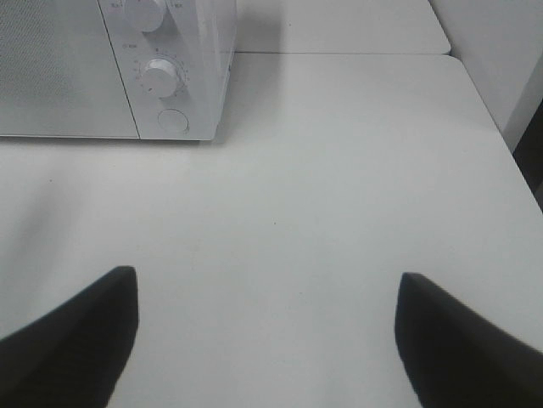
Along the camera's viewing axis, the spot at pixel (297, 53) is 69.0 cm out.
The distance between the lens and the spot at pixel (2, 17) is 41.4 cm.
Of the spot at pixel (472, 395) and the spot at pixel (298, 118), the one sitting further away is the spot at pixel (298, 118).
